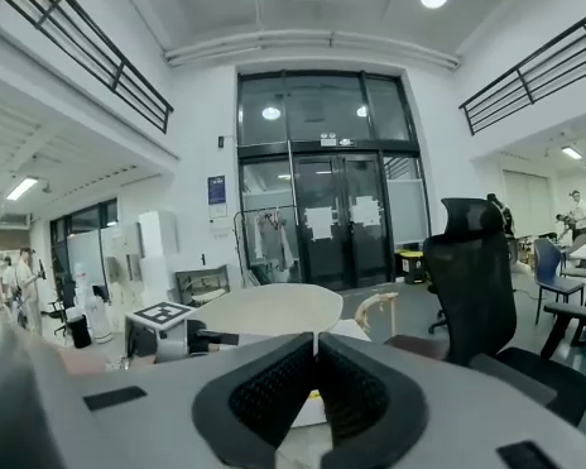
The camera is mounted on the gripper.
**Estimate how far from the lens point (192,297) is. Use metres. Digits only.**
2.603

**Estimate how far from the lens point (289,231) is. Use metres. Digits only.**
3.274

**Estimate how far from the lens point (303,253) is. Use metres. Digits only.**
3.274

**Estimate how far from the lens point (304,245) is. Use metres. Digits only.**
3.283

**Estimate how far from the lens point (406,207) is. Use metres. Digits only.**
3.249

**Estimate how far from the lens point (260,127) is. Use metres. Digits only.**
3.399

